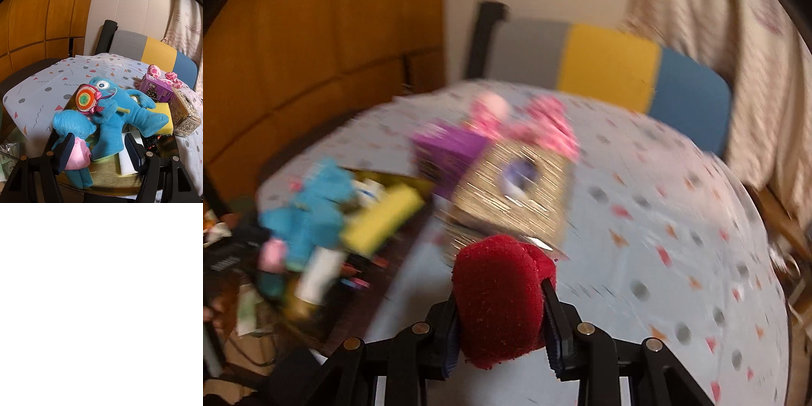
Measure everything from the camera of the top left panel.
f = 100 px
Question: Of the spot at [78, 70] and the yellow sponge at [162, 107], which has the smaller depth?
Answer: yellow sponge at [162, 107]

Question: Of the big blue one-eyed plush at [115, 112] and the purple carton at [156, 87], which has the smaller depth?
Answer: big blue one-eyed plush

Question: Of the spot at [40, 130] and the spot at [65, 145], which has the smaller depth?
Answer: spot at [65, 145]

Question: Of the gold tray at [108, 171] and the pink spotted plush at [170, 76], which has the smaller depth?
Answer: gold tray

Question: Of the pink skirt at [78, 155] and the spot at [113, 157], which has the smaller depth?
Answer: pink skirt at [78, 155]

Question: Of the spot at [120, 56] and the table at [42, 81], which has the smaller depth?
Answer: table at [42, 81]

Question: Work out how far the spot at [35, 65] is from the camera's viewpoint. Use cm. Just the number.
Answer: 56.8

